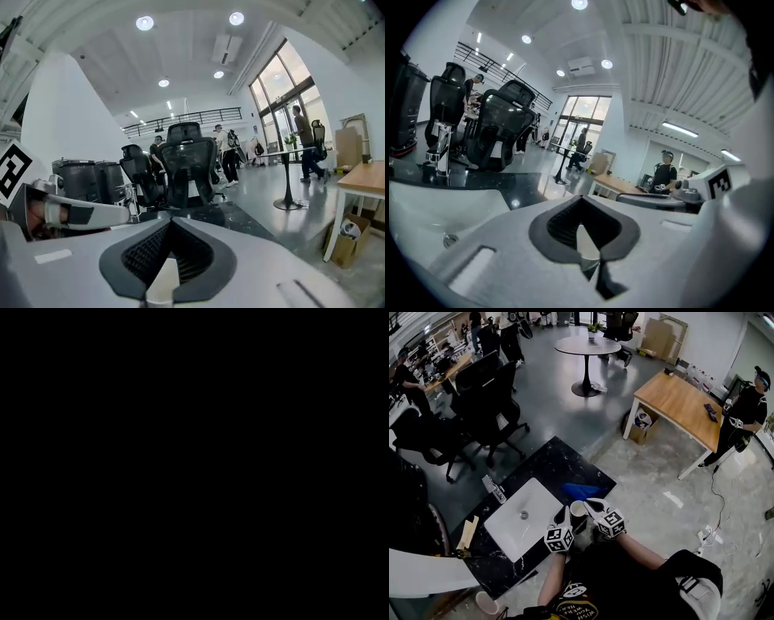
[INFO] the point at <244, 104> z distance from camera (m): 5.5
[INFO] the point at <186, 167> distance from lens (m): 1.0
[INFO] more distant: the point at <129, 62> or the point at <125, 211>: point at <129, 62>
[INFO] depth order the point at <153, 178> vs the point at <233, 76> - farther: point at <233, 76>
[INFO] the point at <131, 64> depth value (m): 3.4
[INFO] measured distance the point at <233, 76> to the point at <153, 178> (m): 6.4
